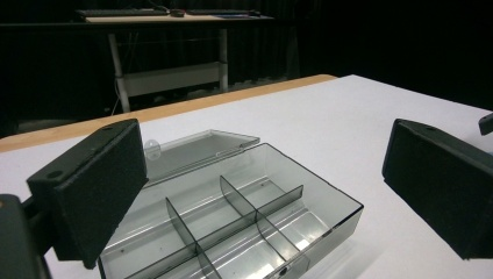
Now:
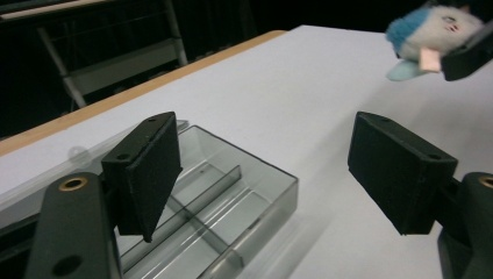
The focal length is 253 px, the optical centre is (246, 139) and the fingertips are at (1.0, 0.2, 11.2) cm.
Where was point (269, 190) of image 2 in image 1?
[328, 212]
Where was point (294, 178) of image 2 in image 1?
[360, 204]
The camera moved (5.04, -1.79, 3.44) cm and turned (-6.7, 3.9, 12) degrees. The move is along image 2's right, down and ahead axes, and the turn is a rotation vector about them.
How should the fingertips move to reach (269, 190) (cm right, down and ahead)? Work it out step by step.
Match in image 1: (328, 212)
Lens distortion: small
Corrected for the turn = (328, 212) rotated by (6.7, -3.9, -12) degrees = (318, 164)
Parallax in x = 318 - 269 = 49 px
Pixels from centre = 318 - 246 = 72 px
Depth = (focal length × move right - pixels from centre × move ahead) / parallax = (253 × 5.04 - 72 × 3.44) / 49 = (1275.12 - 247.68) / 49 = 1027.44 / 49 = 21.0 cm
Right of the camera = (x - centre x) × depth / focal length = (269 - 246) × 21.0 / 253 = 1.9 cm
Down from the camera = (y - centre y) × depth / focal length = (190 - 139) × 21.0 / 253 = 4.2 cm
Offset = (right, down, depth) - fingertips = (1.9, 4.2, 21.0) - (1.0, 0.2, 11.2) = (0.9, 4.0, 9.8) cm
Would closing now pinch that exact spot? no
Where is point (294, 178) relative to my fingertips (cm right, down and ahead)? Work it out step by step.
Match in image 1: (360, 204)
Lens distortion: small
Corrected for the turn = (360, 204) rotated by (6.7, -3.9, -12) degrees = (346, 150)
Parallax in x = 346 - 294 = 52 px
Pixels from centre = 346 - 246 = 100 px
Depth = (focal length × move right - pixels from centre × move ahead) / parallax = (253 × 5.04 - 100 × 3.44) / 52 = (1275.12 - 344) / 52 = 931.12 / 52 = 17.9 cm
Right of the camera = (x - centre x) × depth / focal length = (294 - 246) × 17.9 / 253 = 3.4 cm
Down from the camera = (y - centre y) × depth / focal length = (178 - 139) × 17.9 / 253 = 2.8 cm
Offset = (right, down, depth) - fingertips = (3.4, 2.8, 17.9) - (1.0, 0.2, 11.2) = (2.4, 2.6, 6.7) cm
Would closing now pinch that exact spot? no
